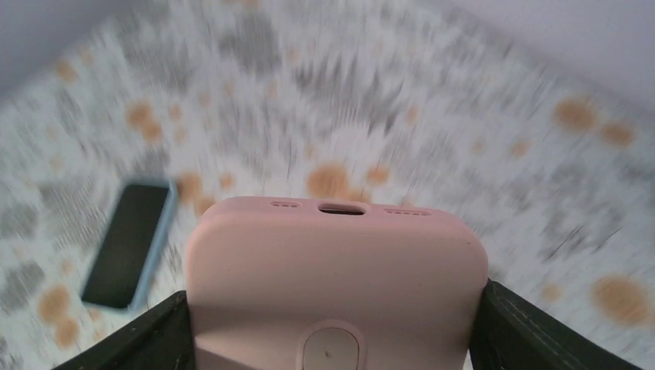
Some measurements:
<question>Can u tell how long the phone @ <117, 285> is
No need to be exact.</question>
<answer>Around 146 mm.</answer>
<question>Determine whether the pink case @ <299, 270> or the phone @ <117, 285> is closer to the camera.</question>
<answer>The pink case.</answer>
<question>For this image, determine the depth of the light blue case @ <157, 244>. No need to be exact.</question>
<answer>Around 369 mm.</answer>
